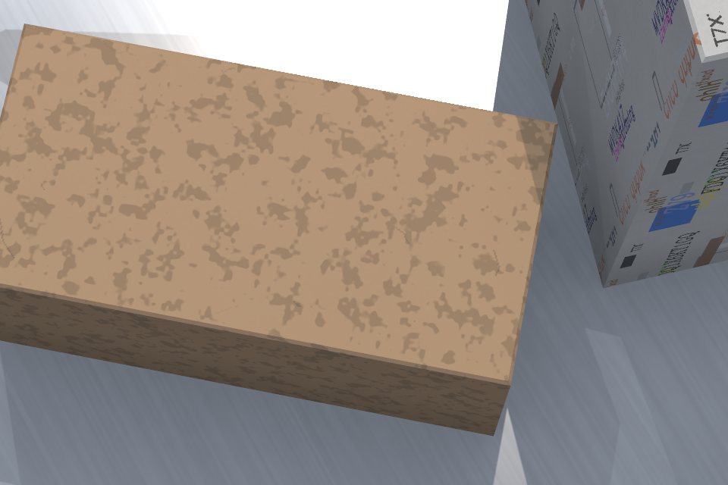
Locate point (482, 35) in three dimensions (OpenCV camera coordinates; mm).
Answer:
(32, -56, 605)

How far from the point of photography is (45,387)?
577mm

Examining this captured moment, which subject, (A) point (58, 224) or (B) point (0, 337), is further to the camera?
(B) point (0, 337)

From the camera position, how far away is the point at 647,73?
18.59 inches

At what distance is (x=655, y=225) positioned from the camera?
21.02 inches

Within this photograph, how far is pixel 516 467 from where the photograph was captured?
572 mm

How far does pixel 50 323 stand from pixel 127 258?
0.121 ft

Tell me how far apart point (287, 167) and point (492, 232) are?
51 mm

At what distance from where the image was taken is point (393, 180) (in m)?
0.527

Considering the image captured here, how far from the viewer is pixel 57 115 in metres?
0.531

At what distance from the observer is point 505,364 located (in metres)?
0.515

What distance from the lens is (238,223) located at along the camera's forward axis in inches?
20.63

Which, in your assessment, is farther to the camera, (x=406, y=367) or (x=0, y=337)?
(x=0, y=337)

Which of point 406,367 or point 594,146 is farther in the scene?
point 594,146

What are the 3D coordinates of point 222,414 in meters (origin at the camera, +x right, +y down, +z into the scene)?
(-0.036, 0.044, 0.576)

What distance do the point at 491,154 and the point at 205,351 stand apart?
84 millimetres

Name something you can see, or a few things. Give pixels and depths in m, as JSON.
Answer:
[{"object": "box", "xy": [267, 228], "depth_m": 0.524}]

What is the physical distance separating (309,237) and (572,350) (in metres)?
0.093
